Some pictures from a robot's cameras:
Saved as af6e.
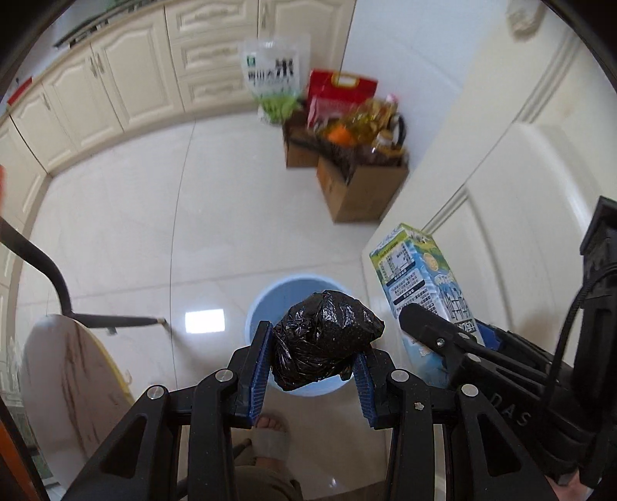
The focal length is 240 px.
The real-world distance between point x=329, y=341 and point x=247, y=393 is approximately 0.039 m.
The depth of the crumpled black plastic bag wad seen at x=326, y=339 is 0.093 m.
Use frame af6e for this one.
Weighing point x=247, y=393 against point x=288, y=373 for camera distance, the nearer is point x=247, y=393.
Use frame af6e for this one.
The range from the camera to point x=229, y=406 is 0.063 m.
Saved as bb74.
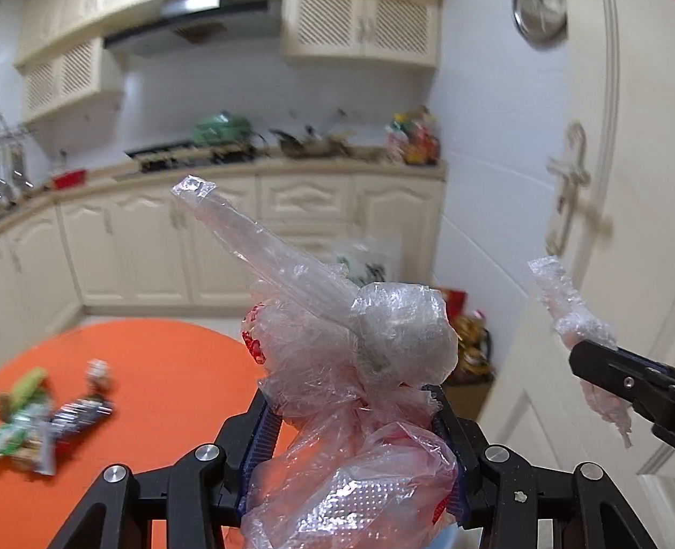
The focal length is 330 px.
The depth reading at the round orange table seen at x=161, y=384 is 0.312 m.
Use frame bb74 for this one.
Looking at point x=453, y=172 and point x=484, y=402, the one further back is point x=453, y=172.
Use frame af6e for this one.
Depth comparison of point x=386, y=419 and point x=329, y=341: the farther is point x=329, y=341.
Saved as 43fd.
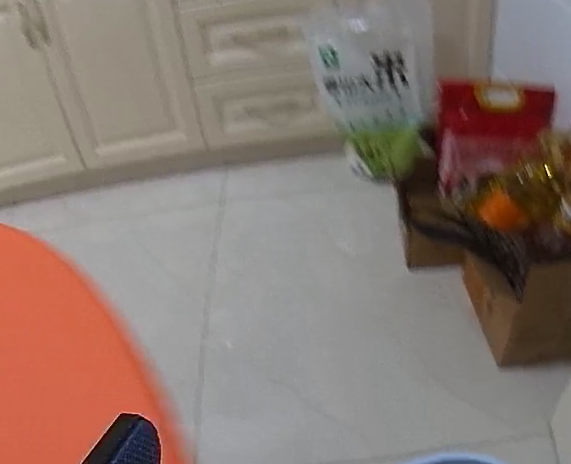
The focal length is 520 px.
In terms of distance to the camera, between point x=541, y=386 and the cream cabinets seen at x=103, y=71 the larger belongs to the cream cabinets seen at x=103, y=71.
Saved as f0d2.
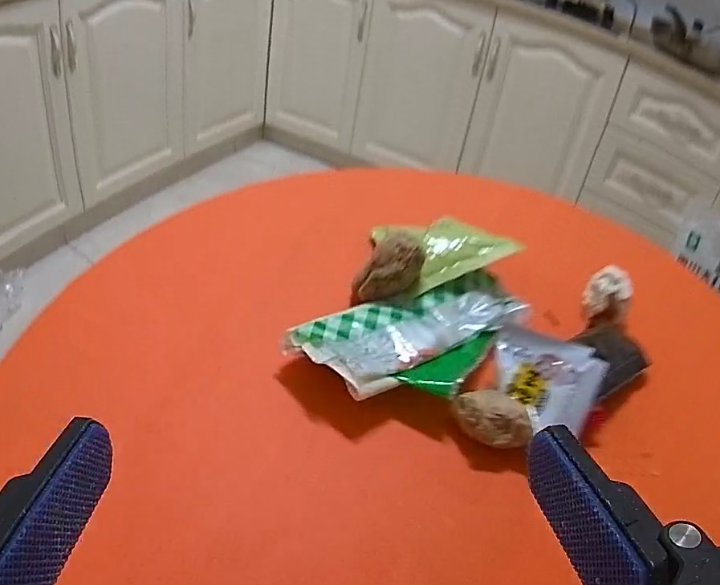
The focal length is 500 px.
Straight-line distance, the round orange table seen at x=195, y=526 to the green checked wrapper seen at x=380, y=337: 0.168 m.
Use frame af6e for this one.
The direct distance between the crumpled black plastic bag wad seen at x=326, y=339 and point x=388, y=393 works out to 0.034 m.
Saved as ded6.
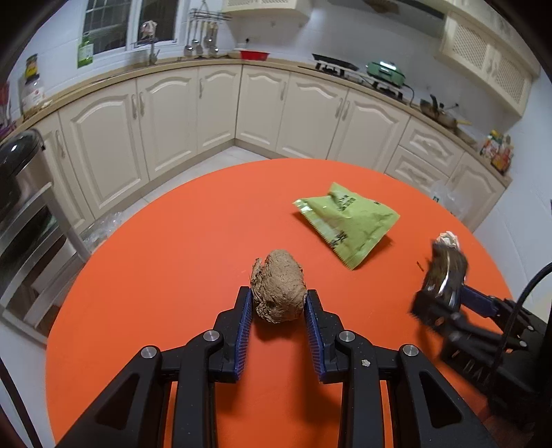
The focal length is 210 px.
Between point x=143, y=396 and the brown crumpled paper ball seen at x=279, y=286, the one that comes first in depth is point x=143, y=396.
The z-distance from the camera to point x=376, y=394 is 0.046 m.
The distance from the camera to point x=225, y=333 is 0.080 m.
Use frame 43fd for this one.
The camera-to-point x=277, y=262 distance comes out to 1.222 m.
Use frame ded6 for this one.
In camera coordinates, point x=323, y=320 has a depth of 0.089 m.
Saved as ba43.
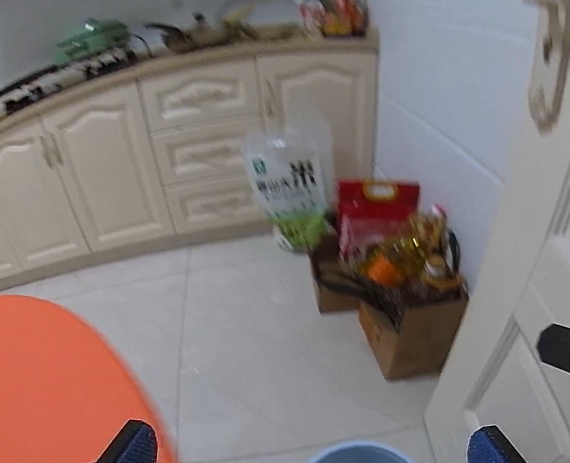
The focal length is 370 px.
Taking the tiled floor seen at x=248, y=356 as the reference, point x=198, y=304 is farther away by 0.186 m.
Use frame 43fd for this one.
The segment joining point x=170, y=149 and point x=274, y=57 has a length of 0.416 m.
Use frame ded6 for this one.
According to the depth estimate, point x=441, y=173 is 0.914 m from the camera.
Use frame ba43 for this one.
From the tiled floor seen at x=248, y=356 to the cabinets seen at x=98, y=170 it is 0.858 m.
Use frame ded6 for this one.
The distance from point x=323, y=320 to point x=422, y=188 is 1.304 m.
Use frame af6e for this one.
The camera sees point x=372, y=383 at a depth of 0.074 m.
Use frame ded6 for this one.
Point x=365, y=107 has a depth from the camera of 0.991 m.
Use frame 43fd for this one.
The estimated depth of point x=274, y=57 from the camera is 1.230 m.
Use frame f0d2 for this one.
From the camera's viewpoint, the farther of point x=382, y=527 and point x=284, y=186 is point x=284, y=186.
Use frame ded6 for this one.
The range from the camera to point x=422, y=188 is 1.040 m.
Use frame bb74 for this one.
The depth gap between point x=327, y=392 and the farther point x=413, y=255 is 1.347 m.
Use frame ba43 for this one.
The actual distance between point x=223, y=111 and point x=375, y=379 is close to 0.932 m.
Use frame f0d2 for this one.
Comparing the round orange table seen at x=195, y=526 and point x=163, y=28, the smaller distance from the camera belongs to the round orange table seen at x=195, y=526.
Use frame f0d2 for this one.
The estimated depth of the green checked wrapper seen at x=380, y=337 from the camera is 0.332 m.
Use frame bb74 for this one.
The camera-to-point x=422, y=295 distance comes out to 0.099 m.
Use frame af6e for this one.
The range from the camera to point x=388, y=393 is 0.069 m.
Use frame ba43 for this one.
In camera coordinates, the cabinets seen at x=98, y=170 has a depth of 1.259 m.
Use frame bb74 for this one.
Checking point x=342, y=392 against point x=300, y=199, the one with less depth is point x=342, y=392.
